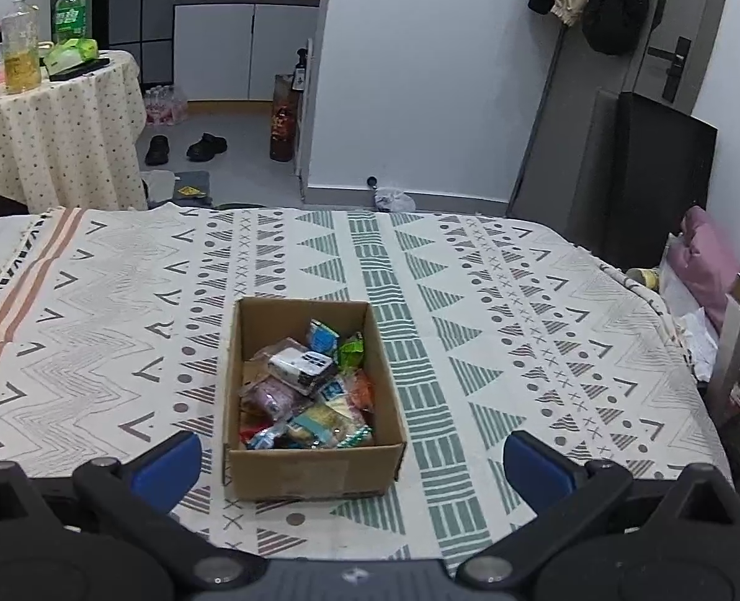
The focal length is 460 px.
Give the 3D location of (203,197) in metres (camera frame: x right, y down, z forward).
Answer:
(-0.666, -0.420, 1.745)

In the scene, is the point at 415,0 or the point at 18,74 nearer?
the point at 18,74

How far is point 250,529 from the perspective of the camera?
381 mm

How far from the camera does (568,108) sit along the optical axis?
59.98 inches

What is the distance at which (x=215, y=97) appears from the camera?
255.1cm

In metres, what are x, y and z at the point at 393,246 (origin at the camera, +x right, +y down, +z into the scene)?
(0.042, -0.096, 0.810)

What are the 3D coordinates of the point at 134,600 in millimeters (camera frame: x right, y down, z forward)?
(-31, 39, 46)

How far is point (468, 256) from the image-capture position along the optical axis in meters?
0.810

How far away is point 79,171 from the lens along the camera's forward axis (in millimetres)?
837

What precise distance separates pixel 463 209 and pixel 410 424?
1578mm

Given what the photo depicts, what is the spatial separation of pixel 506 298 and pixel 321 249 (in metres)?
0.318

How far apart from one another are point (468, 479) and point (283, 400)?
8.39 inches

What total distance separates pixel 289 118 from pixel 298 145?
0.138m

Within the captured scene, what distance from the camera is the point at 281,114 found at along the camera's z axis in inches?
78.04

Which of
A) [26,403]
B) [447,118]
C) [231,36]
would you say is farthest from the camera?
[231,36]

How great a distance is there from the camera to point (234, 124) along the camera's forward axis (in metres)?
2.427

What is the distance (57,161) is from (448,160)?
1462 mm

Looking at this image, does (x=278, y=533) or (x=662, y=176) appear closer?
(x=278, y=533)

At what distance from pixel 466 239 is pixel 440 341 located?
0.295 meters

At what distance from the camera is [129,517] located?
67 mm

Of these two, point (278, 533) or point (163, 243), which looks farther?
point (163, 243)

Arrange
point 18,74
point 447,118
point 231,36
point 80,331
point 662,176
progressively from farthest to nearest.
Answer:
1. point 231,36
2. point 447,118
3. point 662,176
4. point 18,74
5. point 80,331

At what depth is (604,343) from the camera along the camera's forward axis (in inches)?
26.40
